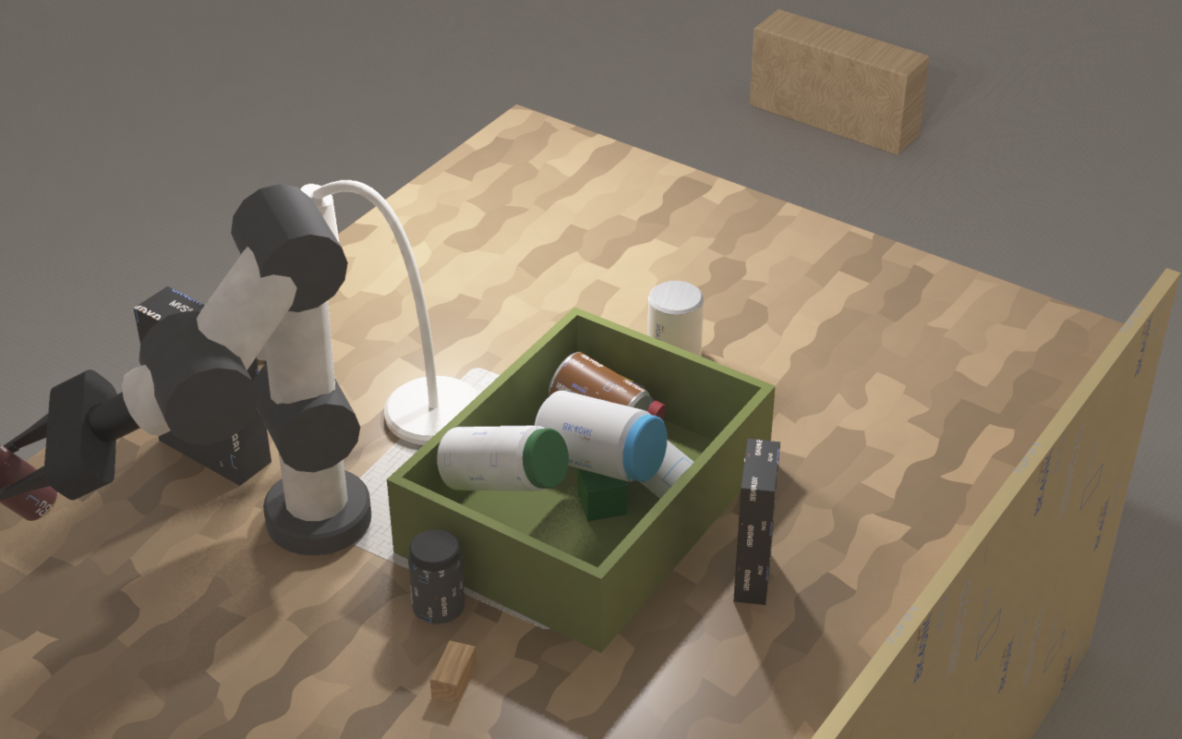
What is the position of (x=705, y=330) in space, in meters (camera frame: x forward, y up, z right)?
(2.607, 0.055, 0.159)

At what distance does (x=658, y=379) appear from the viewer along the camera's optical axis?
2.42m

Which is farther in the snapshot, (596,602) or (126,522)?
(126,522)

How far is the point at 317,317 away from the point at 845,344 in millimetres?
827

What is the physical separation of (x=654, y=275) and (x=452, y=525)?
26.65 inches

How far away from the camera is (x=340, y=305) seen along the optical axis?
8.705 feet

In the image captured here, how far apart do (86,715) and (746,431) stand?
84.1cm

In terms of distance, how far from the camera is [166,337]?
1.96 m

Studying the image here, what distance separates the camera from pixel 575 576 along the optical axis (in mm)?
2086

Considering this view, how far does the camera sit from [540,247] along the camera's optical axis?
108.82 inches

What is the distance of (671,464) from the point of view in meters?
2.27

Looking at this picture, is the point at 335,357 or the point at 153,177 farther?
the point at 153,177

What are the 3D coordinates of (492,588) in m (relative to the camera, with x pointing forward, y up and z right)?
(2.189, -0.257, -0.115)

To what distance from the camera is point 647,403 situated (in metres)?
2.33

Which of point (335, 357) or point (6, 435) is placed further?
point (6, 435)

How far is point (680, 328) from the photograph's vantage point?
247.6cm

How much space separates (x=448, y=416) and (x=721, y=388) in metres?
0.36
